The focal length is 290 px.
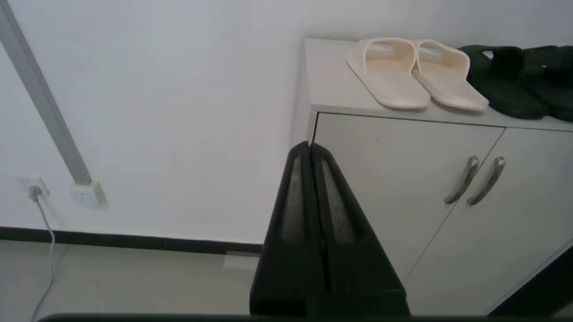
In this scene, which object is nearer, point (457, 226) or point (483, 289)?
point (457, 226)

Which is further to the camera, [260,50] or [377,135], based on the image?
[260,50]

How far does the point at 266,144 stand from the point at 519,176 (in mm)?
478

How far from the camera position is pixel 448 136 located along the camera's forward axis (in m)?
0.361

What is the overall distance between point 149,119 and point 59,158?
0.279 m

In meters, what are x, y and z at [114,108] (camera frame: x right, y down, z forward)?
(-0.371, -0.122, 0.633)

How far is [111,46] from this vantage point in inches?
21.80

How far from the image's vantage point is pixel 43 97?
1.987 ft

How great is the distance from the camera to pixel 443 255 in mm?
526

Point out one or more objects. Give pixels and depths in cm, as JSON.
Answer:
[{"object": "handles", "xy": [466, 182], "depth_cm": 39.4}]

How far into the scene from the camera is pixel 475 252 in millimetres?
520

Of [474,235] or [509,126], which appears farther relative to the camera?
[474,235]

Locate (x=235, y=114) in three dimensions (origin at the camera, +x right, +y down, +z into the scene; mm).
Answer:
(-107, -111, 644)

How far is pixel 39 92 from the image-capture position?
0.598 m

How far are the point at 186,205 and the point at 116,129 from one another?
274 mm

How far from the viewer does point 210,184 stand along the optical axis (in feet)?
2.530

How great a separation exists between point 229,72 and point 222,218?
0.444 metres

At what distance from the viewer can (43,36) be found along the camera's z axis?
541 millimetres
